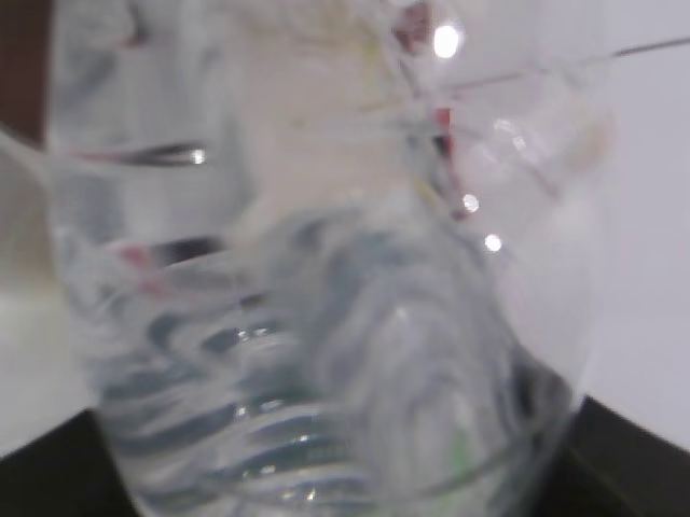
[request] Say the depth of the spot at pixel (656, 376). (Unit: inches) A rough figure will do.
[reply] 13 in
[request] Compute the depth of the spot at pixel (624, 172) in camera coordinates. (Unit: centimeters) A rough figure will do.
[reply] 37 cm
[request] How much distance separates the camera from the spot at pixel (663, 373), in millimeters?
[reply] 341 mm
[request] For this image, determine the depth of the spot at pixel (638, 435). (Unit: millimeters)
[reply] 70 mm
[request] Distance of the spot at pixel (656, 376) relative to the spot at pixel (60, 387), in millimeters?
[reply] 344 mm
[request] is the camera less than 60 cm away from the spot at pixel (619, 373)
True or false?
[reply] True
